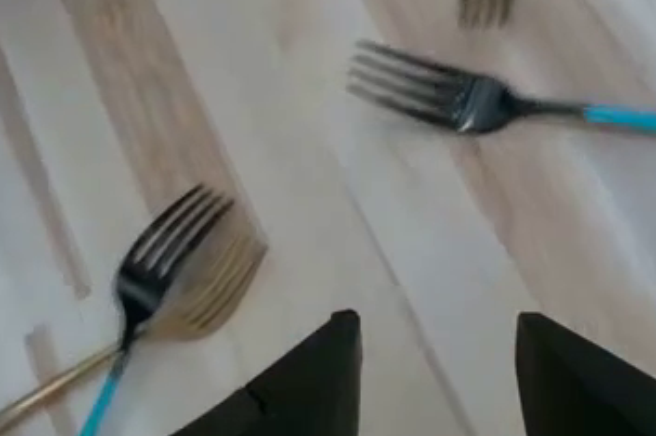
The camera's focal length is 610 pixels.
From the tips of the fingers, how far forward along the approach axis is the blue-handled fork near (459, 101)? 15.6 centimetres.
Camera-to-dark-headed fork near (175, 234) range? 25.7 centimetres.
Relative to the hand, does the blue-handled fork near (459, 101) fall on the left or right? Right.
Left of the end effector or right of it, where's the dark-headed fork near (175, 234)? Left.
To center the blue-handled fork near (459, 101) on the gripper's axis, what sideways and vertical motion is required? 1.9 centimetres right, 2.1 centimetres up.
